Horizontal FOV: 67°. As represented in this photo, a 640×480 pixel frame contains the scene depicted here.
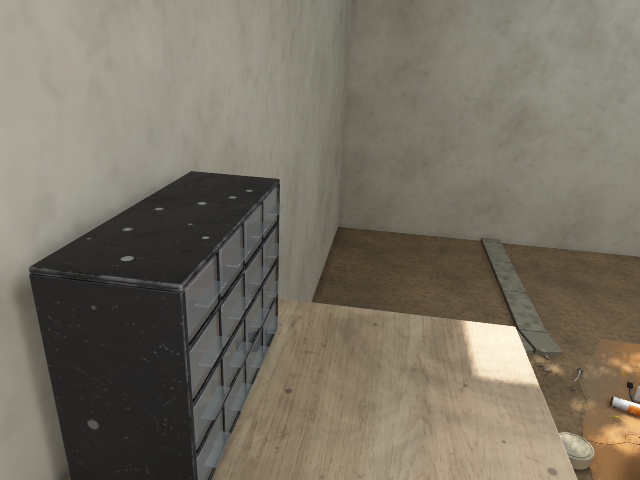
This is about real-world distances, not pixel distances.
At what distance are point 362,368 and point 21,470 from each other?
19.79 inches

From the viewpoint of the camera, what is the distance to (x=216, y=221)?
0.612m

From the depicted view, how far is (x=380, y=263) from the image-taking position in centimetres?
337.9

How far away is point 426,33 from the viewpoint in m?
3.377

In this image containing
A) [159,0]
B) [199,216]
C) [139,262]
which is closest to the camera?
[139,262]

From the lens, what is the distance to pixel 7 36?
456mm

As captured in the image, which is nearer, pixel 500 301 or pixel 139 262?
pixel 139 262

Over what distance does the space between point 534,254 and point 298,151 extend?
246.9cm

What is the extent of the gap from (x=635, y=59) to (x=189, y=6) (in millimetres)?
3461

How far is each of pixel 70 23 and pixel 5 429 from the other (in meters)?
0.448

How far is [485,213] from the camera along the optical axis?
148.96 inches

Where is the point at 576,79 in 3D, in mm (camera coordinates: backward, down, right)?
(-3337, -1116, 1783)

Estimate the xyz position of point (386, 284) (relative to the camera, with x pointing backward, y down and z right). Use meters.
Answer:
(-3.086, 0.286, 0.428)

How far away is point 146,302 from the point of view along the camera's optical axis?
464 mm

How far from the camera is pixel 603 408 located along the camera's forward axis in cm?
208.8

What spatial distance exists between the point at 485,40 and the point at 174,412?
11.433 feet

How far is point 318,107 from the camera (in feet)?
7.722

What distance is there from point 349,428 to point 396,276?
2.545m

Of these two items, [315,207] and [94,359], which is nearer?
[94,359]

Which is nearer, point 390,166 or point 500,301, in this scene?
point 500,301

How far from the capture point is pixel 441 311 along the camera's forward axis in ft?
9.192

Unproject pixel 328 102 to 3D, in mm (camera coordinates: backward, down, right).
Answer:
(-2686, -769, 48)

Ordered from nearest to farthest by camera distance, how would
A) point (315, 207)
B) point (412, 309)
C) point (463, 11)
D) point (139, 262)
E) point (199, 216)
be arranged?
point (139, 262) < point (199, 216) < point (315, 207) < point (412, 309) < point (463, 11)
